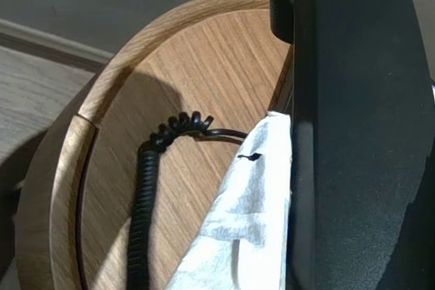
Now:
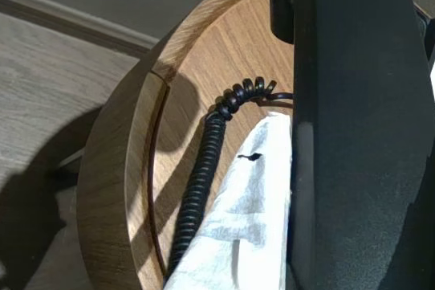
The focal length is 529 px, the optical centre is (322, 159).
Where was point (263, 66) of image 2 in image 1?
[200, 100]
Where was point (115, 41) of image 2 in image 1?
[71, 57]
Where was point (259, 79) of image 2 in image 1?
[195, 114]
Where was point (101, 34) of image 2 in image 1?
[56, 51]
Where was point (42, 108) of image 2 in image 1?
out of view
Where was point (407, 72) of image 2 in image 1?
on the gripper
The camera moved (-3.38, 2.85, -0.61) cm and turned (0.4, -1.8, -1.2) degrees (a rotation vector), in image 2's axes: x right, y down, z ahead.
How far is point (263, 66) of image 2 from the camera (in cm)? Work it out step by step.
In image 1: (200, 100)
Lens distortion: small
With the camera's turn undone = (200, 100) rotated by (-0.4, 1.8, 1.2) degrees = (219, 102)
Parallax in x = 219 - 263 = -44 px
Pixels from centre = 219 - 322 = -103 px
Depth = (focal length * move right - pixels from centre * move ahead) / parallax = (529 * (-3.38) - (-103) * (-0.61)) / (-44) = (-1788.02 - 62.83) / (-44) = -1850.85 / (-44) = 42.1 cm
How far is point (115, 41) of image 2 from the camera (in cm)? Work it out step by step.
In image 1: (71, 57)
Lens distortion: small
With the camera's turn undone = (71, 57) rotated by (-0.4, 1.8, 1.2) degrees = (93, 57)
Parallax in x = 93 - 115 = -22 px
Pixels from centre = 93 - 322 = -229 px
Depth = (focal length * move right - pixels from centre * move ahead) / parallax = (529 * (-3.38) - (-229) * (-0.61)) / (-22) = (-1788.02 - 139.69) / (-22) = -1927.71 / (-22) = 87.6 cm
